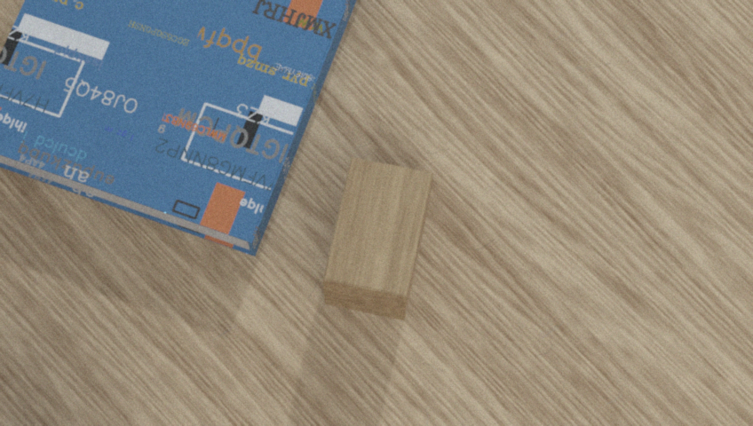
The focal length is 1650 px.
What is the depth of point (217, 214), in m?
0.78
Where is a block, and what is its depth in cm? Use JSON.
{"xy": [376, 238], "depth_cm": 74.9}
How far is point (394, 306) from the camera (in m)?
0.76
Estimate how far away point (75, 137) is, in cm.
78.6
